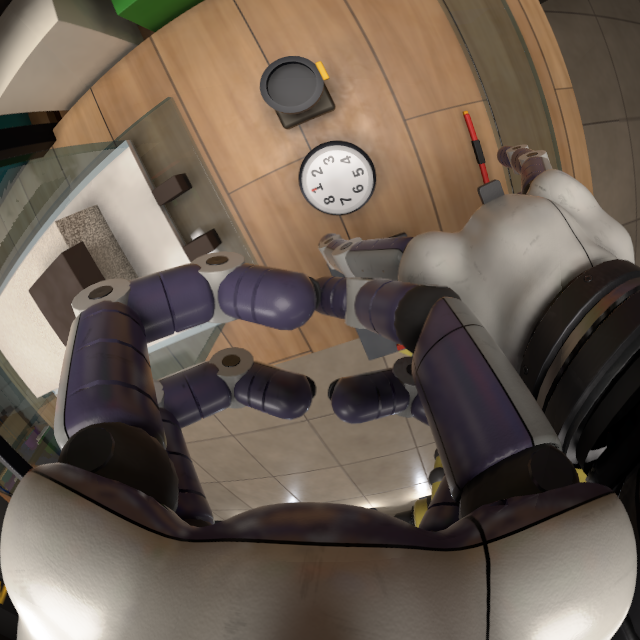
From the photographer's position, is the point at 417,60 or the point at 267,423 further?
the point at 267,423

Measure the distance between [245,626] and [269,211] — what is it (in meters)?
0.500

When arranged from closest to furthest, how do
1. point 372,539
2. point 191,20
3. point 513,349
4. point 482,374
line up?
point 372,539 < point 482,374 < point 513,349 < point 191,20

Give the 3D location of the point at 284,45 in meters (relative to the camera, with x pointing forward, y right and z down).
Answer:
(0.328, -0.053, -0.407)

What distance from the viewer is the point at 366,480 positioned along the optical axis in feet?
7.840

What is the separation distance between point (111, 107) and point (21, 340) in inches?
21.37

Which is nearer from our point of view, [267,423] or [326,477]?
[267,423]

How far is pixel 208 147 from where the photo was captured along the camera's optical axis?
41.5 centimetres

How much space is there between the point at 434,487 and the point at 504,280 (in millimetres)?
672

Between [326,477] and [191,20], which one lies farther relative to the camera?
[326,477]

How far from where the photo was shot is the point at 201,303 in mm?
123

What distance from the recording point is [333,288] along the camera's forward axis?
0.177 m

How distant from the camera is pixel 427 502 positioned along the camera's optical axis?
2.059 feet

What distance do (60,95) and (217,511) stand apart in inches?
151.83

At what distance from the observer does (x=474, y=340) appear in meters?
0.083

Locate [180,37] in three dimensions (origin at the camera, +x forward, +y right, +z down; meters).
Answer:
(0.310, -0.224, -0.453)

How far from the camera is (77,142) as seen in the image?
39.1cm

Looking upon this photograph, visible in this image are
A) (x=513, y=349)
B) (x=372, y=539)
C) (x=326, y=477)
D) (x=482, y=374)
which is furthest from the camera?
(x=326, y=477)

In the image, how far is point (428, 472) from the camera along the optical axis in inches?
91.22

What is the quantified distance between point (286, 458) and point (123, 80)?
7.975 ft

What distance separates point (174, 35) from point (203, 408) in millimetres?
558

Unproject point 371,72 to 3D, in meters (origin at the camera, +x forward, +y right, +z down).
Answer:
(0.347, 0.076, -0.364)

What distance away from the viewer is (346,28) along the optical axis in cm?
30.9
